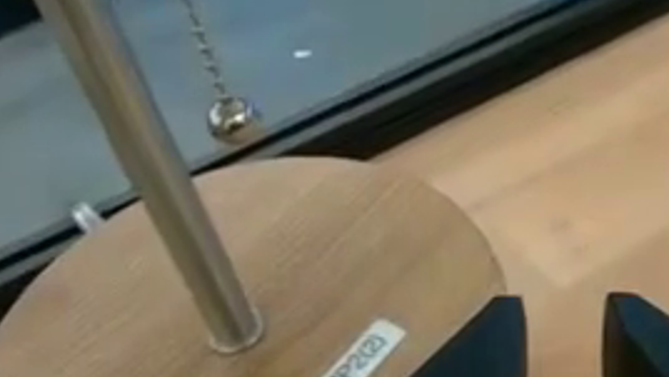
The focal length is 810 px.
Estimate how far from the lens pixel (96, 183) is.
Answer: 1765 mm
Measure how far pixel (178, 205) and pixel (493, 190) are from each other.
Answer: 133 mm
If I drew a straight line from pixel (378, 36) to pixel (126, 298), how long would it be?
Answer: 1866 mm
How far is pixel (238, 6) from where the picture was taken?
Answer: 2309 mm
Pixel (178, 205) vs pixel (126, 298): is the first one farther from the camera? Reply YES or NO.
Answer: NO
